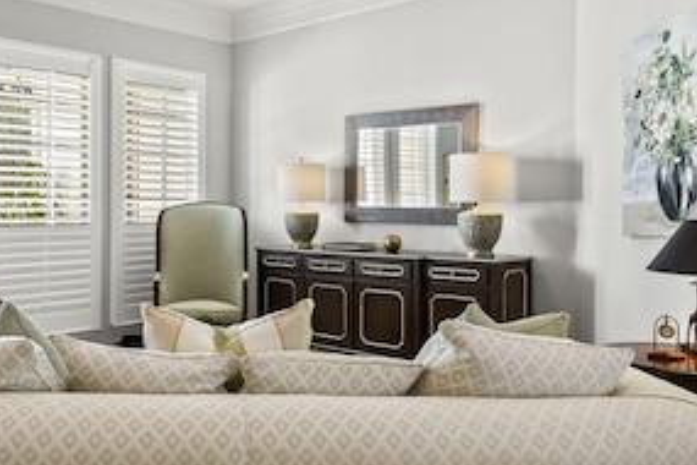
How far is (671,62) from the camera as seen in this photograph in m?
3.54

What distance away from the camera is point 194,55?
6.10 metres

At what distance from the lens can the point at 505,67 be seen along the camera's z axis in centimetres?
498

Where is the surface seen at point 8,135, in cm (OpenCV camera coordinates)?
(-238, -68, 473)

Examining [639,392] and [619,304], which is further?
[619,304]

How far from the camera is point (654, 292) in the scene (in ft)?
12.5

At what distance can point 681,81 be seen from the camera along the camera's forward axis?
3462mm

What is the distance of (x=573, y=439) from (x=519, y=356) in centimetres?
25

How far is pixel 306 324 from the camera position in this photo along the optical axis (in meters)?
2.51

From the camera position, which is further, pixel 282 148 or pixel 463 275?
pixel 282 148

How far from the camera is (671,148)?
3530 mm

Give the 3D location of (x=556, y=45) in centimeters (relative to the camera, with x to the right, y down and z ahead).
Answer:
(128, -119, 474)

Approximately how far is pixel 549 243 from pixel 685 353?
1.94m

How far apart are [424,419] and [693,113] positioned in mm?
2212

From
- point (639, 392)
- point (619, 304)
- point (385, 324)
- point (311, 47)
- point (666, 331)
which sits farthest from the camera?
point (311, 47)

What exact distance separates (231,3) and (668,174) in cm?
385

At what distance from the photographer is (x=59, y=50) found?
5029 millimetres

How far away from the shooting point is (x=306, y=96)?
5.99 m

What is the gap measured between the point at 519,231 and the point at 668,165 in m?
1.49

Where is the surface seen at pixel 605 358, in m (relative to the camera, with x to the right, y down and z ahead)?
(0.69, 0.34, 2.11)

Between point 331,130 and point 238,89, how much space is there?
1113mm

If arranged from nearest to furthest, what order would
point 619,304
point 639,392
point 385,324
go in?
point 639,392, point 619,304, point 385,324
